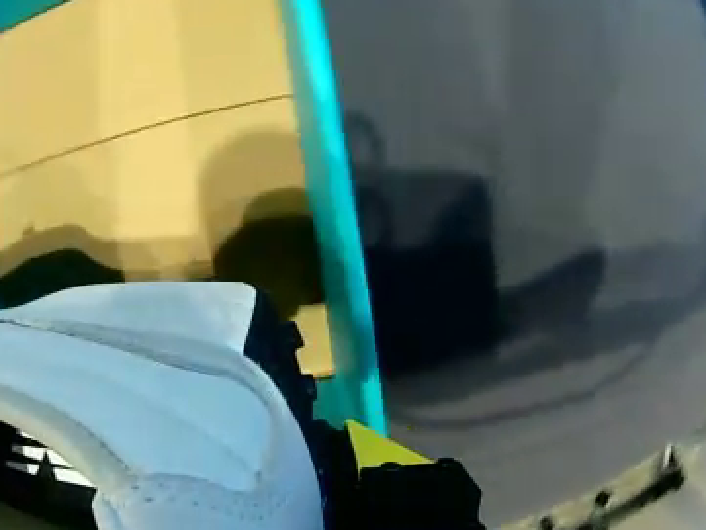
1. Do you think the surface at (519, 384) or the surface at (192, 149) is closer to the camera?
The surface at (192, 149) is nearer the lens.
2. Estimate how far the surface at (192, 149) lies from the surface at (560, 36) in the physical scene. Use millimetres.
Roughly 340 millimetres.
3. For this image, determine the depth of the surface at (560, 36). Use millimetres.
That's 308 millimetres.
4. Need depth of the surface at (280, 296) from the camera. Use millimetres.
Depth: 297 millimetres.
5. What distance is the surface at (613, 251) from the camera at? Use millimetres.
About 341 millimetres from the camera.
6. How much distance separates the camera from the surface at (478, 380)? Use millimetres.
Around 335 millimetres.
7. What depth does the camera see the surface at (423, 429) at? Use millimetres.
About 334 millimetres from the camera.
